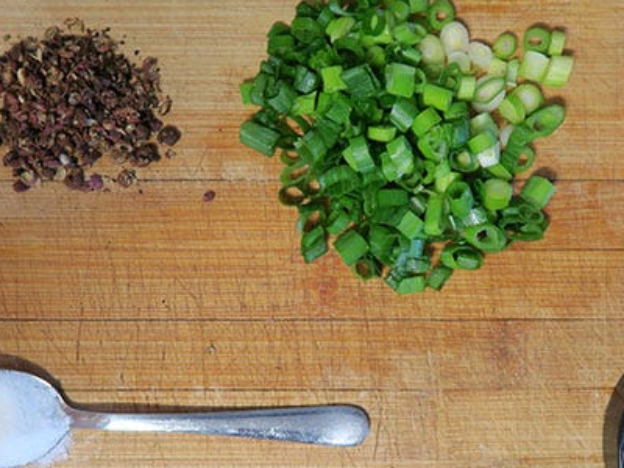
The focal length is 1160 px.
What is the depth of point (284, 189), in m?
0.354
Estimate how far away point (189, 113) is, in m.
0.354
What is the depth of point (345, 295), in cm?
35.5
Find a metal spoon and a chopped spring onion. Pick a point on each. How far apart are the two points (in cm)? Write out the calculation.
Metal spoon: at (47, 418), depth ≈ 34.8 cm
Chopped spring onion: at (403, 125), depth ≈ 34.6 cm
Difference across the image ≈ 13.8 cm
Depth difference = 34.8 - 34.6 = 0.2 cm
Distance = √(difference across the image² + depth difference²) = √(13.8² + 0.2²) = 13.8 cm
